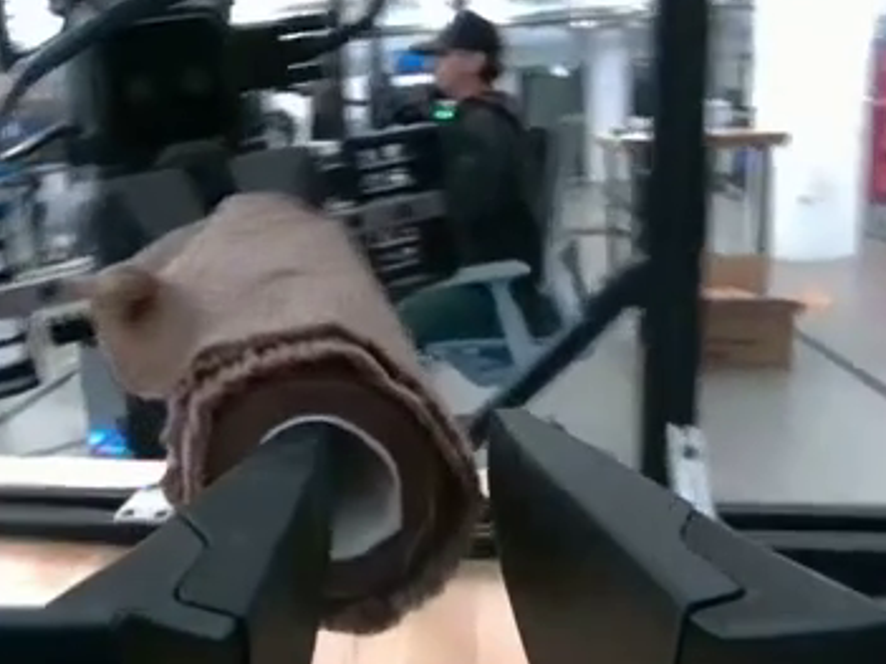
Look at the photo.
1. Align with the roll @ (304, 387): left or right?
Left.
